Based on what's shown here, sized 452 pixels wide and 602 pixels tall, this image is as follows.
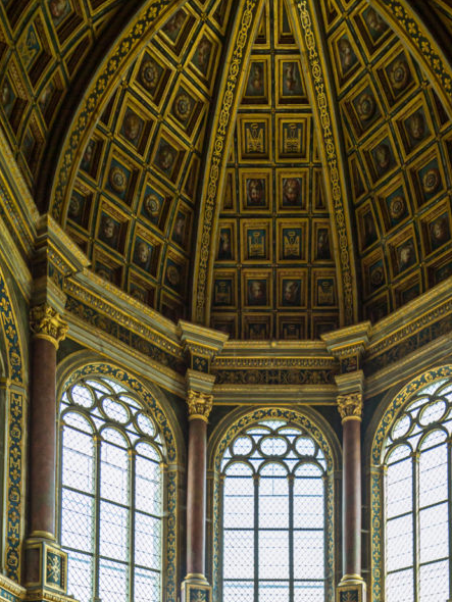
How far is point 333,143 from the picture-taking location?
28.1 meters

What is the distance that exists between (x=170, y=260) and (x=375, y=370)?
6.16 metres

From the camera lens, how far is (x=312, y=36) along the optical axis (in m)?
26.8

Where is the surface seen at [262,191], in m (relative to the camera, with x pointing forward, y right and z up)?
(29.41, 1.00, 2.95)

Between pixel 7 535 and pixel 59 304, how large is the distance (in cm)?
529

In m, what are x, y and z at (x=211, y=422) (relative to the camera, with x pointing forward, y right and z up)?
(28.03, -0.37, -3.16)

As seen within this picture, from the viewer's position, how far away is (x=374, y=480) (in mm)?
26788

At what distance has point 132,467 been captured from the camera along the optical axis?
26.2 metres

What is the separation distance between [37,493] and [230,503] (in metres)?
6.83

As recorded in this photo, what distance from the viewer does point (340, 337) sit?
1096 inches

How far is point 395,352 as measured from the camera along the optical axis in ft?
88.9

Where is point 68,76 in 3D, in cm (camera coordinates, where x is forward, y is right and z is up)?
(2426, -343, 491)

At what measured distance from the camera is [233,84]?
1088 inches

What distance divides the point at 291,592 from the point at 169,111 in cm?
1239

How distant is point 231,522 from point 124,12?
12.6 meters

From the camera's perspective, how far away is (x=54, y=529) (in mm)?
22767

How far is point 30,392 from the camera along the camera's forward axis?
22.9m

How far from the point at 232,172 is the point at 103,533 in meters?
10.2
